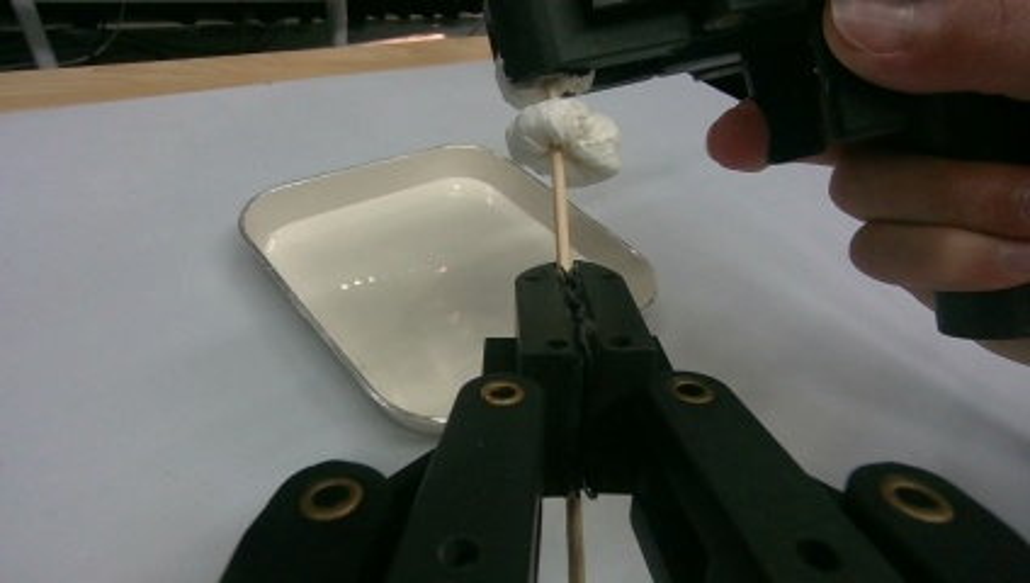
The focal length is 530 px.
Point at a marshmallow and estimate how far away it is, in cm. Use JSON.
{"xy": [555, 125], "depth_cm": 12.8}
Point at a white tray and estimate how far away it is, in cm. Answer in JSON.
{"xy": [399, 239], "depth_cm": 26.1}
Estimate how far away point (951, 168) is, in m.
0.132
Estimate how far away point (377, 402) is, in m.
0.176
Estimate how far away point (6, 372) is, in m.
0.174
